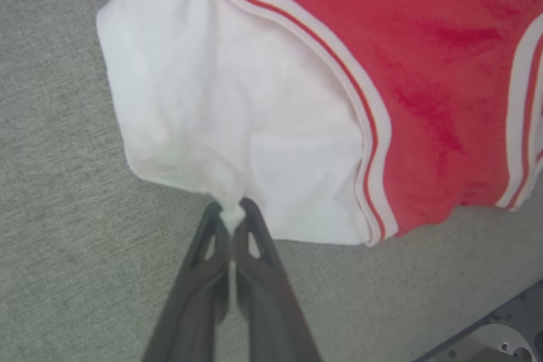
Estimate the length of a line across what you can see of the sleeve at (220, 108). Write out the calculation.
Real size ≈ 14.5 cm
Edge pixels: (108, 1), (360, 243)
Apparent size = √((360 - 108)² + (243 - 1)²) = 349 px
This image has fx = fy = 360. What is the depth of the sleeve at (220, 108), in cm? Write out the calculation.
Distance = focal length · real size / apparent size = 360 · 14.5 / 349 = 15.0 cm
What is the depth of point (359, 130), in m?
0.15
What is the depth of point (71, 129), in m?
0.15
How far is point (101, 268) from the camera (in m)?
0.15
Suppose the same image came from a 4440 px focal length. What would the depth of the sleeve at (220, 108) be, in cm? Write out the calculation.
Distance = focal length · real size / apparent size = 4440 · 14.5 / 349 = 184.5 cm
